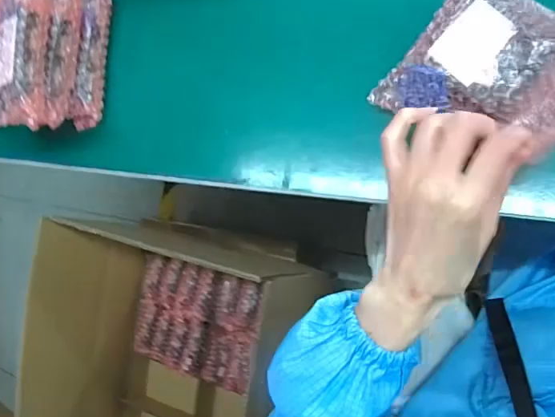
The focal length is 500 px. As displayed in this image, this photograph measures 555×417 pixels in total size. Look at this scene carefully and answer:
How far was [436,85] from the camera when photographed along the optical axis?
302 mm

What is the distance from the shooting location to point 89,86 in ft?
1.417

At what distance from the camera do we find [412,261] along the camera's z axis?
294 millimetres

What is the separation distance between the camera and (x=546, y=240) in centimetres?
51.2

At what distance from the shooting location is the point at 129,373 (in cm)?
92.0

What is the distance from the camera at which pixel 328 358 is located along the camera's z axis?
0.313m

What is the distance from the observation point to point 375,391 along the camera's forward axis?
30.4 cm

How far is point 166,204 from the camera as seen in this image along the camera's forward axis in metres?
1.337

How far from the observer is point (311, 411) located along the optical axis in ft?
1.014
